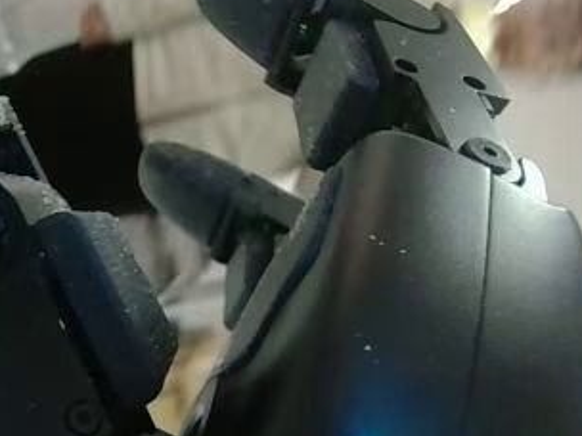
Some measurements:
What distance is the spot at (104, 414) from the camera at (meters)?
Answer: 0.061m.
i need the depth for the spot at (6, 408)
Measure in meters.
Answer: 0.059m.
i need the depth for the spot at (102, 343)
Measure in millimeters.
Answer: 64mm.
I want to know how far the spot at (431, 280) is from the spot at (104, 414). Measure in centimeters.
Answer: 3.9cm.
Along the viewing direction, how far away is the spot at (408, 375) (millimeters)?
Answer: 59mm.
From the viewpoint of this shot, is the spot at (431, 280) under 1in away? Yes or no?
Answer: No.
